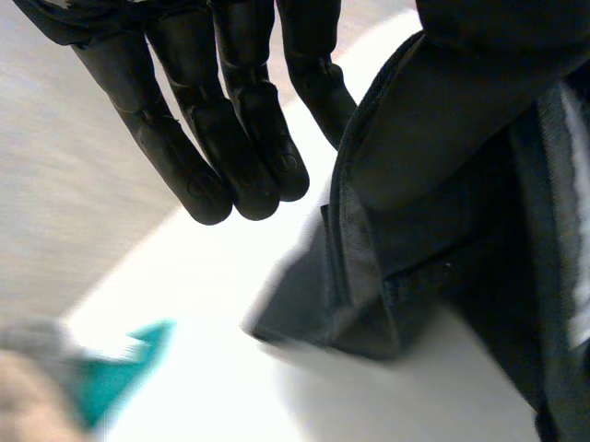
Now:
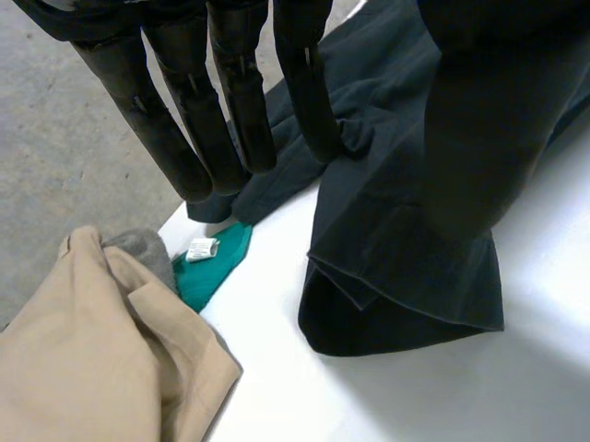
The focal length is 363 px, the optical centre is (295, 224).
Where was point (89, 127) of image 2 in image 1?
out of view
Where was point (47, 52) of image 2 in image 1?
out of view
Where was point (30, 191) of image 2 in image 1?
out of view
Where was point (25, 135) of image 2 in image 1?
out of view
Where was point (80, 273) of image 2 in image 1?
out of view
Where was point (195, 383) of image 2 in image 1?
out of view
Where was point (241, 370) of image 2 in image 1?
out of view
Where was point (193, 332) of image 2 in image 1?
out of view
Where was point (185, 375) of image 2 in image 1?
out of view
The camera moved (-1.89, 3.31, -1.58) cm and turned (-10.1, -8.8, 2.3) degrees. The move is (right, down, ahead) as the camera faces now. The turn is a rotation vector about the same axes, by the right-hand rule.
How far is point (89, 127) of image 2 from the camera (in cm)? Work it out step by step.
Match in image 1: out of view, so can't triangulate
Estimated depth ≈ 56.8 cm
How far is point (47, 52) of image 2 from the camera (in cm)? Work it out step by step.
Match in image 1: out of view, so can't triangulate
Estimated depth ≈ 52.0 cm
